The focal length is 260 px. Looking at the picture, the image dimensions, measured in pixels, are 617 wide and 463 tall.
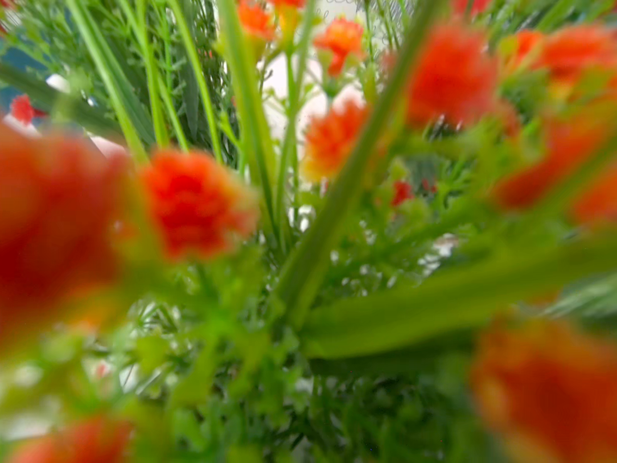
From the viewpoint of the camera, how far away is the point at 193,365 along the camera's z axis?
7.5 cm

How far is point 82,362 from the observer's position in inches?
2.28

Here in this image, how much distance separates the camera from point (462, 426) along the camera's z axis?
0.068 m

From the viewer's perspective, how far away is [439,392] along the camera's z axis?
0.071 metres

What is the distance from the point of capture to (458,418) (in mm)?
69

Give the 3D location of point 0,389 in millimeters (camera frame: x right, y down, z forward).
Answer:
(-68, 33, 54)

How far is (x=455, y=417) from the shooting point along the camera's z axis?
6.9 cm

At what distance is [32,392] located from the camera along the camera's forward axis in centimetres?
5.6

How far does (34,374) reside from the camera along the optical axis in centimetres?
5.6

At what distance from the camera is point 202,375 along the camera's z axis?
0.070 m

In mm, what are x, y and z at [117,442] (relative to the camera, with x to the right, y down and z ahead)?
(-43, 44, 57)
